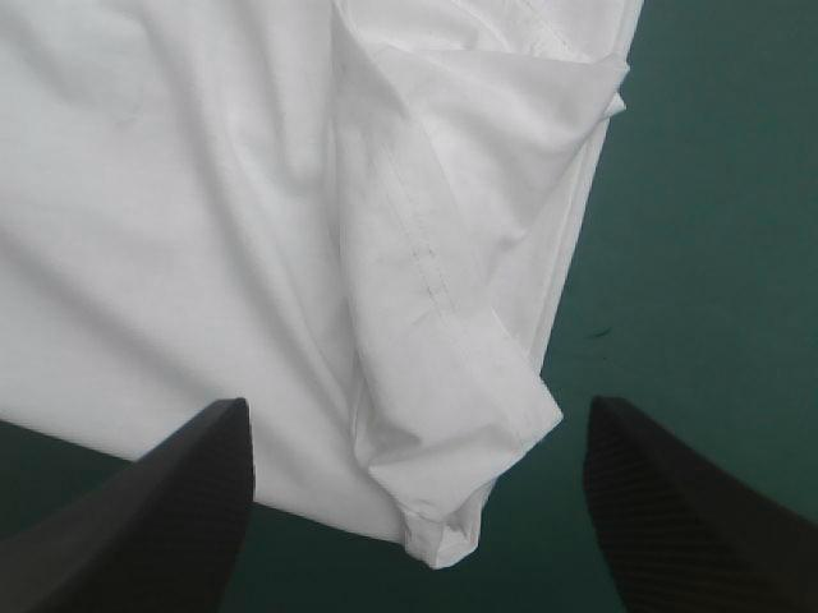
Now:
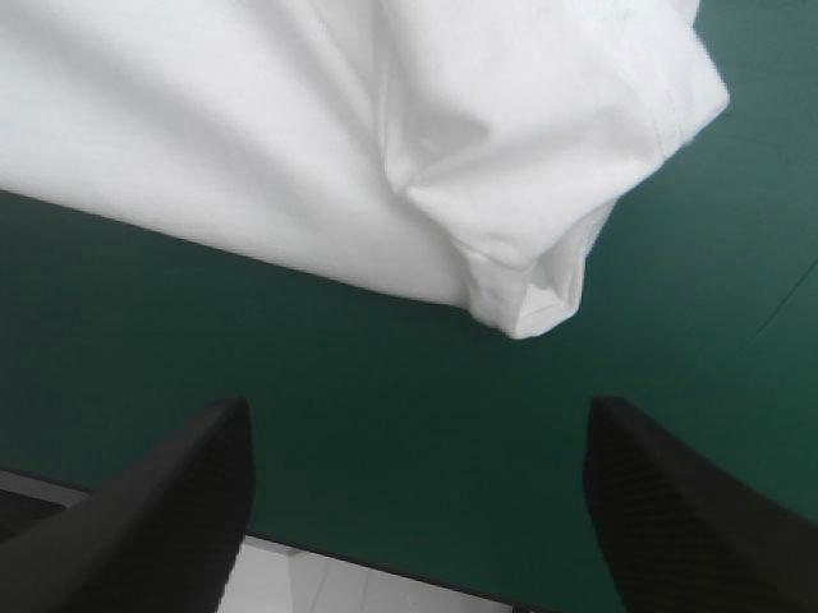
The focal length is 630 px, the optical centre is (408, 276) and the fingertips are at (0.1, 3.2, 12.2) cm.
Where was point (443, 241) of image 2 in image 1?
[389, 500]
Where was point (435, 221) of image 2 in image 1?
[384, 489]
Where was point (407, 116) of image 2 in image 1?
[370, 421]
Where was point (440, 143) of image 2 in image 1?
[390, 440]
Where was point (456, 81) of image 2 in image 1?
[402, 411]
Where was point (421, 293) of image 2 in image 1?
[371, 533]
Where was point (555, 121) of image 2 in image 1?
[459, 433]
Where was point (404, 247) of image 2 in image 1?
[363, 501]
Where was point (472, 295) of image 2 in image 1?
[406, 537]
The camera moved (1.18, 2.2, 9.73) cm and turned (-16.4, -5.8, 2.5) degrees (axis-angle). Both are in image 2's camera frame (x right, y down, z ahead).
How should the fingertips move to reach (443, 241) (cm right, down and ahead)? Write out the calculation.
Match in image 1: (389, 500)
Lens distortion: small
Corrected for the turn = (389, 500) rotated by (16.4, 5.8, -2.5) degrees = (458, 310)
Parallax in y = 310 - 241 = 69 px
Pixels from centre = 310 - 276 = 34 px
Depth = (focal length * move down - pixels from centre * move ahead) / parallax = (630 * 2.2 - 34 * 9.73) / 69 = (1386 - 330.82) / 69 = 1055.18 / 69 = 15.3 cm
Right of the camera = (x - centre x) * depth / focal length = (443 - 408) * 15.3 / 630 = 0.8 cm
Down from the camera = (y - centre y) * depth / focal length = (241 - 276) * 15.3 / 630 = -0.8 cm
From the fingertips = (right, down, depth) - fingertips = (0.8, -0.8, 15.3) - (0.1, 3.2, 12.2) = (0.7, -4.0, 3.1) cm
Between the fingers? no
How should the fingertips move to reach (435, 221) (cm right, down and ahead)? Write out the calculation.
Match in image 1: (384, 489)
Lens distortion: small
Corrected for the turn = (384, 489) rotated by (16.4, 5.8, -2.5) degrees = (453, 301)
Parallax in y = 301 - 221 = 80 px
Pixels from centre = 301 - 276 = 25 px
Depth = (focal length * move down - pixels from centre * move ahead) / parallax = (630 * 2.2 - 25 * 9.73) / 80 = (1386 - 243.25) / 80 = 1142.75 / 80 = 14.3 cm
Right of the camera = (x - centre x) * depth / focal length = (435 - 408) * 14.3 / 630 = 0.6 cm
Down from the camera = (y - centre y) * depth / focal length = (221 - 276) * 14.3 / 630 = -1.2 cm
From the fingertips = (right, down, depth) - fingertips = (0.6, -1.2, 14.3) - (0.1, 3.2, 12.2) = (0.5, -4.4, 2.1) cm
Between the fingers? no
